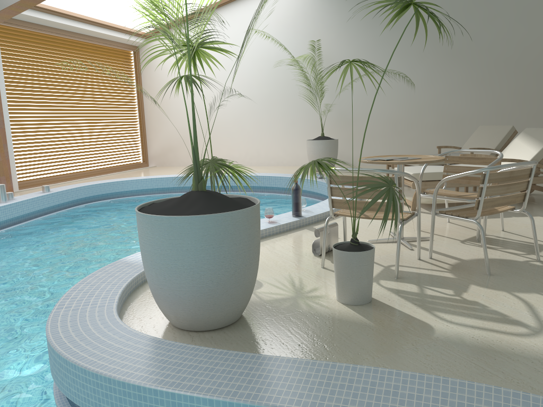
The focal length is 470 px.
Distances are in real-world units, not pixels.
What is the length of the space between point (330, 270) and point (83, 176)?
8046 mm

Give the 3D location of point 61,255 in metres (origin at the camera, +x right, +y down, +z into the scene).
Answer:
(-2.23, 0.55, 4.98)

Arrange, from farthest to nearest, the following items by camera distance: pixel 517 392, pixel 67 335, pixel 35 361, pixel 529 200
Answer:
1. pixel 529 200
2. pixel 35 361
3. pixel 67 335
4. pixel 517 392

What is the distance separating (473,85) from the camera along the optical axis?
944 centimetres

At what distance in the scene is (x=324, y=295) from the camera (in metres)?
2.88

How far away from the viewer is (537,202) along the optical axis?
5.58m

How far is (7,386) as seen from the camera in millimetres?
2476

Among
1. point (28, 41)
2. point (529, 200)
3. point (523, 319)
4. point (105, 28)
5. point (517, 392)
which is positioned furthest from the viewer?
point (105, 28)

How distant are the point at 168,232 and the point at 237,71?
368 inches

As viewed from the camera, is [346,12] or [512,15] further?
[346,12]

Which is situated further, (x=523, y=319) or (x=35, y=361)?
(x=35, y=361)

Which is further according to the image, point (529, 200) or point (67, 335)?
point (529, 200)

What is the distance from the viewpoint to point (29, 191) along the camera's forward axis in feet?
27.0

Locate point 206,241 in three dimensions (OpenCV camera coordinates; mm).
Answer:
(-309, 183, 2239)

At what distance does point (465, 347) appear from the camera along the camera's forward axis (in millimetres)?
2186

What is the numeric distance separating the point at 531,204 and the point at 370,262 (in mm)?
3692

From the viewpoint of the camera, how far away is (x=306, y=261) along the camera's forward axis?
11.8ft

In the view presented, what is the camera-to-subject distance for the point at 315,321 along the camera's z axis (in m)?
2.53

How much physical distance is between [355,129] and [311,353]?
8665mm

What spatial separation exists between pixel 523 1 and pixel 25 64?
373 inches

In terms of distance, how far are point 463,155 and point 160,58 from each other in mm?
8197

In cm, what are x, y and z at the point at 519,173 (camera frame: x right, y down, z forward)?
(172, -21, 326)

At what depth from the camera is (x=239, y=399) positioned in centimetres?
171
